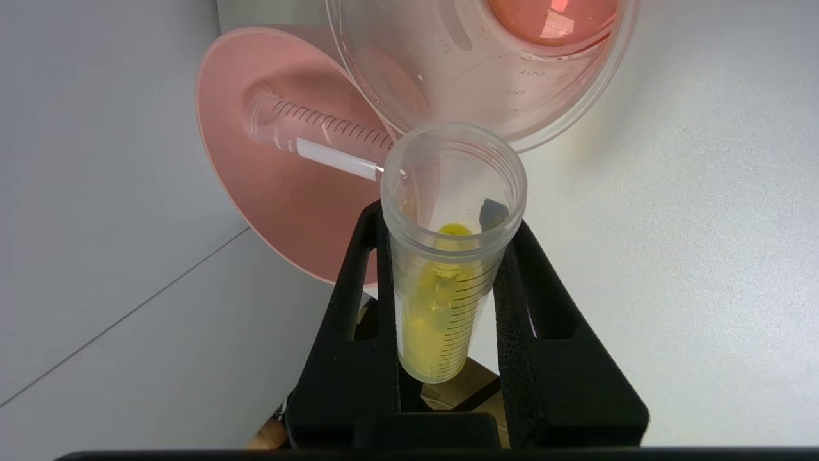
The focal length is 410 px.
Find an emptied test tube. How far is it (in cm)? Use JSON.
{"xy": [331, 139], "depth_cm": 23.5}
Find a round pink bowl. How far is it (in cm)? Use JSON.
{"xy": [299, 200], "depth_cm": 28.9}
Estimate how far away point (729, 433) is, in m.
0.265
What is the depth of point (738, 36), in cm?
15.8
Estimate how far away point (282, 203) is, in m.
0.284
